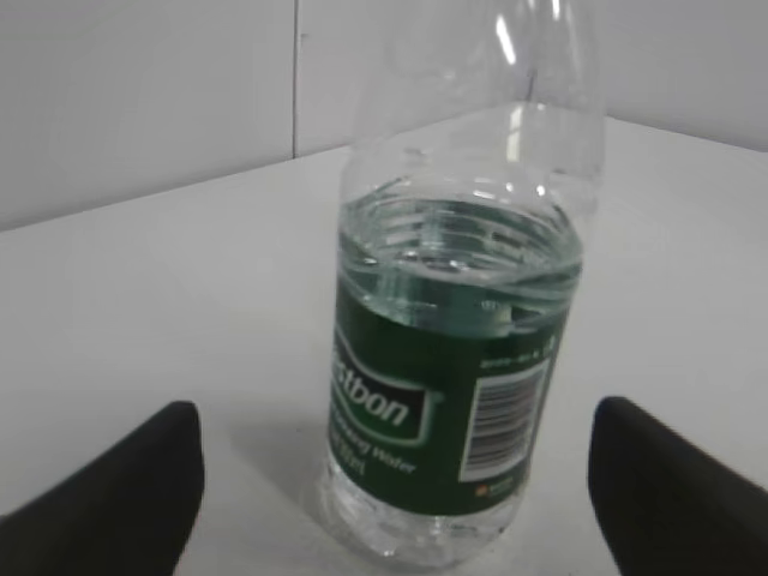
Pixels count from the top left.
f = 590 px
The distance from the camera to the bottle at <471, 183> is forty-seven centimetres.
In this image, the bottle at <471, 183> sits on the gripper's right.
